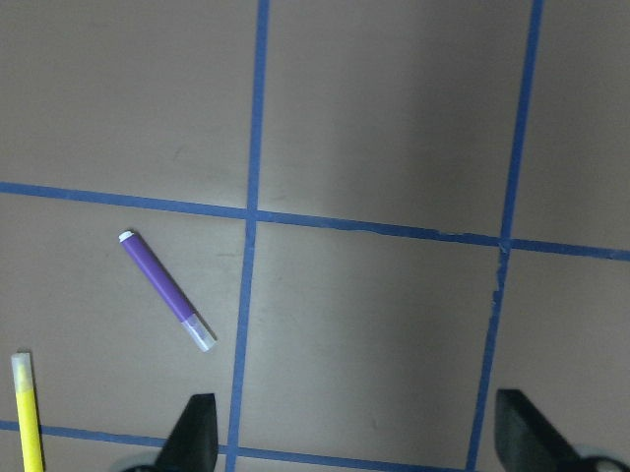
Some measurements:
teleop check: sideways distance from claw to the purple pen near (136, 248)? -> Just about 7.2 in left.
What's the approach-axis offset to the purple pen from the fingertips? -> 10.4 in forward.
